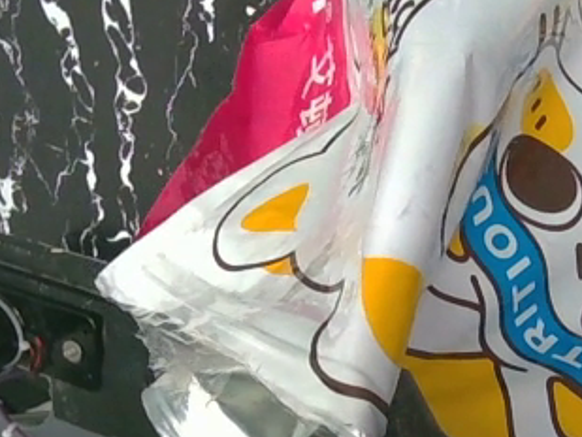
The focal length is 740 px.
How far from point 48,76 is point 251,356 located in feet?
1.630

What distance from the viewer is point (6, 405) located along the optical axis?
0.662m

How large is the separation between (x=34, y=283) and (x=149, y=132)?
0.184 metres

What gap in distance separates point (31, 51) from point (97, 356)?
236 millimetres

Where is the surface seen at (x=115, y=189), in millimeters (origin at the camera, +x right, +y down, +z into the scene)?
(-125, -20, 562)

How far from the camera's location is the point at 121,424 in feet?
2.047

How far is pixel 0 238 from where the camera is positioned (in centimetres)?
63.8

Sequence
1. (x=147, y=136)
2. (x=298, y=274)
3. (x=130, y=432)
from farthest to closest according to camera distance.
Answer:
(x=130, y=432)
(x=147, y=136)
(x=298, y=274)

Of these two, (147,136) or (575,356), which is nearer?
(575,356)

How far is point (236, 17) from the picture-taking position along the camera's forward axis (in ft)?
1.571

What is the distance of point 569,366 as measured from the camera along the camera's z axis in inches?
5.63

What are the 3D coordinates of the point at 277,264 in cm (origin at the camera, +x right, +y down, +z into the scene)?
(-0.2, 0.8, 12.9)

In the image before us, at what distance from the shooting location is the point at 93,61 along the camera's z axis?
0.544 metres

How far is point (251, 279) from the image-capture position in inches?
5.09

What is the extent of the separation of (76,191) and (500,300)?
48.8 cm

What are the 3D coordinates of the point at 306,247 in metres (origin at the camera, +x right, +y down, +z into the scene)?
(0.003, 0.005, 0.129)

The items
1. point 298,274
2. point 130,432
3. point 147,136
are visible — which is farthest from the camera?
point 130,432

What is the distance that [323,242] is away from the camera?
5.05 inches

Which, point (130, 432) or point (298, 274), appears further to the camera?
point (130, 432)

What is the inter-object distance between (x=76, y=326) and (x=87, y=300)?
25 mm

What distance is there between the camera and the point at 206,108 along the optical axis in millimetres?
505

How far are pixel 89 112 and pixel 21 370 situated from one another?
233 mm
